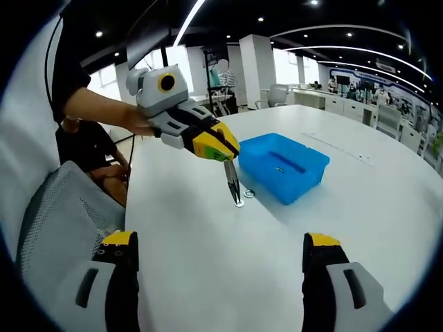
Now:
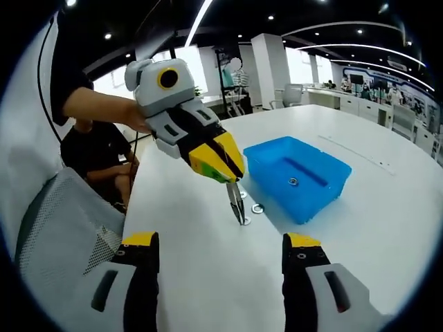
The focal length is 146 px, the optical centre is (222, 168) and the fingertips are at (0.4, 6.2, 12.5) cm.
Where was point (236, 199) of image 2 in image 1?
[232, 179]
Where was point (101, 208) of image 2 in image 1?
[102, 202]
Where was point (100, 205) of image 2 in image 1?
[101, 198]
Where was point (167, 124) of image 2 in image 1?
[169, 121]
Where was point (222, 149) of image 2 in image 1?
[221, 133]
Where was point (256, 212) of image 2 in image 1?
[248, 197]
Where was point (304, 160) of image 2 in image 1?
[288, 153]
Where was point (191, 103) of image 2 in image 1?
[186, 103]
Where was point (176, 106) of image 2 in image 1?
[174, 107]
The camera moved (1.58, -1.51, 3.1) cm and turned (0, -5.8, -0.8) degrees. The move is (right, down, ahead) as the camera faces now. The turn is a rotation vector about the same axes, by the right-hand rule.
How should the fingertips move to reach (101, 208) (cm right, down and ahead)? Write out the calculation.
In image 1: (102, 202)
Lens distortion: too large to triangulate
Depth ≈ 19.8 cm
Right of the camera ≈ -22.9 cm
Down from the camera ≈ 7.5 cm
Offset = (right, down, depth) - fingertips = (-22.9, 7.5, 19.8) - (0.4, 6.2, 12.5) = (-23.3, 1.3, 7.3) cm
Would the fingertips close on that exact spot? no
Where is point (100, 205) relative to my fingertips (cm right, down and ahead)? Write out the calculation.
In image 1: (101, 198)
Lens distortion: too large to triangulate
Depth ≈ 19.9 cm
Right of the camera ≈ -23.0 cm
Down from the camera ≈ 6.9 cm
Offset = (right, down, depth) - fingertips = (-23.0, 6.9, 19.9) - (0.4, 6.2, 12.5) = (-23.4, 0.7, 7.4) cm
Would the fingertips close on that exact spot? no
